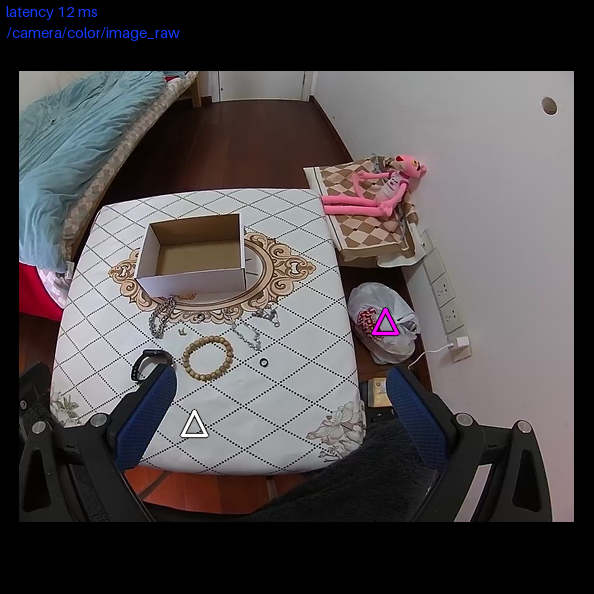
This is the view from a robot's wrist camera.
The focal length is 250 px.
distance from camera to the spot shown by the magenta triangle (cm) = 74.0
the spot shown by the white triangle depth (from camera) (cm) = 32.0
